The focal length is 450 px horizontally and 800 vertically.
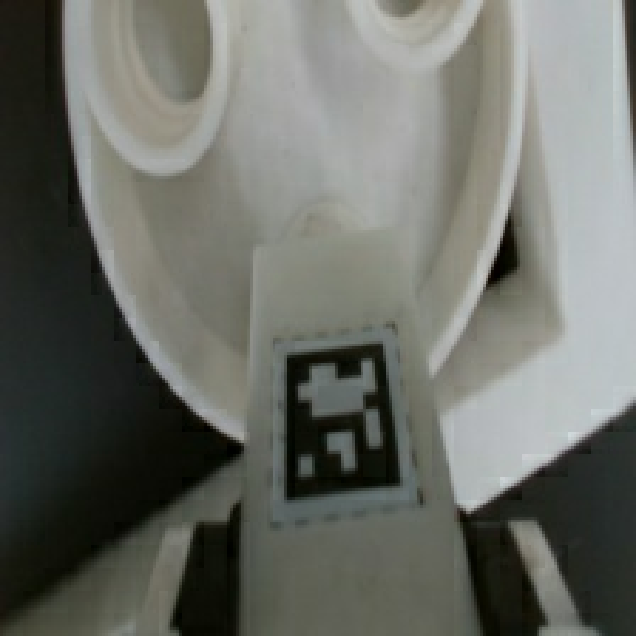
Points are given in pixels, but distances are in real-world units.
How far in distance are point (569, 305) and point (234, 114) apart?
0.299ft

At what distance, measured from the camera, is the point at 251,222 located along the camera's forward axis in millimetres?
129

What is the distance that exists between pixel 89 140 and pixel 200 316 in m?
0.04

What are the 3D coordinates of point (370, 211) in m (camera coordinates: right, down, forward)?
(0.014, -0.016, 0.128)

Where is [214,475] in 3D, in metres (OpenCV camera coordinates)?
(-0.037, 0.031, 0.153)

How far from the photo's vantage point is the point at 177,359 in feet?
0.38

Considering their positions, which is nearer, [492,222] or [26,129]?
[492,222]

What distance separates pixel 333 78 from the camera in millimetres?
121

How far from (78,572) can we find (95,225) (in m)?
0.09

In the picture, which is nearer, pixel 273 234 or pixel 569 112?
pixel 569 112

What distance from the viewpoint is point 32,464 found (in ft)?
0.51

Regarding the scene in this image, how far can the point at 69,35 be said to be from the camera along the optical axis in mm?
98

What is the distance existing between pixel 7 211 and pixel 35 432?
4.3 centimetres

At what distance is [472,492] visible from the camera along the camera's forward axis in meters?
0.12

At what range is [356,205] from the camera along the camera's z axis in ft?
0.42

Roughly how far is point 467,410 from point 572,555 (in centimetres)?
7.9

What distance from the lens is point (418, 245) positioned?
0.411ft

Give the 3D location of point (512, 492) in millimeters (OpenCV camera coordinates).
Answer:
(64, 34, 153)

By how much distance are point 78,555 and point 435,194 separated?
0.466 ft

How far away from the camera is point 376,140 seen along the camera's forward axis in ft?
0.41
